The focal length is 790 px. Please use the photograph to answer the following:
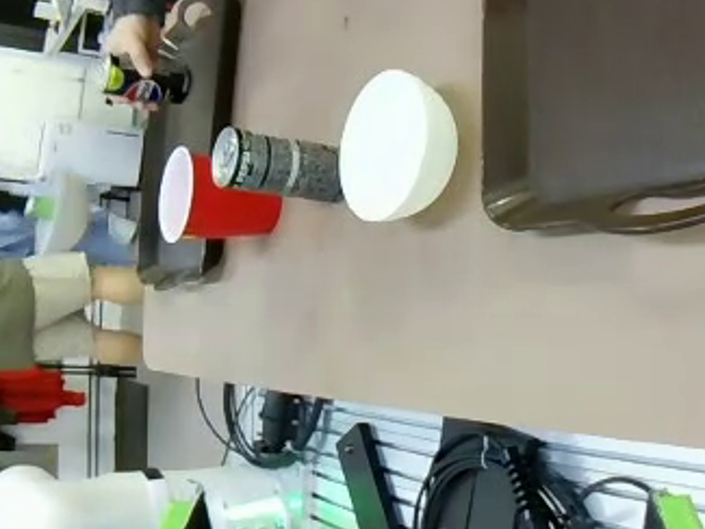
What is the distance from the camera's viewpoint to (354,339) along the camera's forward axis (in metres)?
0.679

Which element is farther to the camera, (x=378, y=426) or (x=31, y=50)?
(x=31, y=50)

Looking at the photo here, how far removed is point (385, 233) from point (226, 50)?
16.61 inches

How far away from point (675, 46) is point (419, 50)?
0.258 m

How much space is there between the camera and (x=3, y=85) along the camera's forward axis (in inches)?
145.32

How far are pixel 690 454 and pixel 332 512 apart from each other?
53.6 cm

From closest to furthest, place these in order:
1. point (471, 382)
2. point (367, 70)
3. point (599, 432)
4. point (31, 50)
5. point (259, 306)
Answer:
point (599, 432), point (471, 382), point (367, 70), point (259, 306), point (31, 50)

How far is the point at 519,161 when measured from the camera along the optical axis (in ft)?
1.651

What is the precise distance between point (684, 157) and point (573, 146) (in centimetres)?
8.5

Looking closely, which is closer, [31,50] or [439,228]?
[439,228]

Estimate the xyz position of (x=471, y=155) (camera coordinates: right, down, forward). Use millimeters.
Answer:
(85, -79, 560)

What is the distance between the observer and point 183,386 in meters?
3.759

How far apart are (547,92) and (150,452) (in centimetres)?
405.1

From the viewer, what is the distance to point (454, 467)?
2.418ft

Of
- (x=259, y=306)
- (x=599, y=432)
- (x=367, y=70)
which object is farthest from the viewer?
(x=259, y=306)

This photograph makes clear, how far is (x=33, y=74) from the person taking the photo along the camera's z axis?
377.3cm

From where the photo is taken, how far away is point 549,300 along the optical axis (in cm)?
48.4

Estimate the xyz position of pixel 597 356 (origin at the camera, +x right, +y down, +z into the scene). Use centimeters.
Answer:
(14.4, 5.4, 44.7)

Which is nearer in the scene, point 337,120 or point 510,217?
point 510,217

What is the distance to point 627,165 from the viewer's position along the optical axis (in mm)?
431

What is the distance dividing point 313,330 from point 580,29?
0.388 meters

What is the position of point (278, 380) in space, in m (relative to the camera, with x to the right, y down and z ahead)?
(-0.076, 0.118, 0.799)

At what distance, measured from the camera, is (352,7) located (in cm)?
72.4
